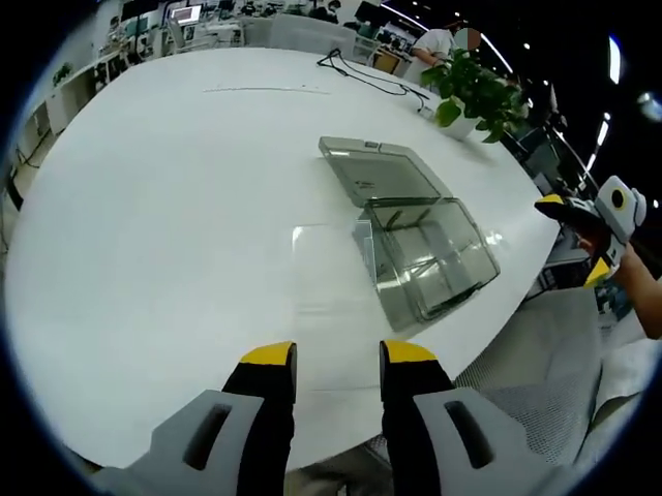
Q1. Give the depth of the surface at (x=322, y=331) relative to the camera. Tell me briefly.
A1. 6.5 inches or so.

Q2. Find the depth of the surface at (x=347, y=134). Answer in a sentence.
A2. Its depth is about 13.1 inches.

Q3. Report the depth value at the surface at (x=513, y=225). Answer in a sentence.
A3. It's roughly 16.8 inches from the lens.

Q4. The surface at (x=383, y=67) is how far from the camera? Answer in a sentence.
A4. That's 130.1 inches.

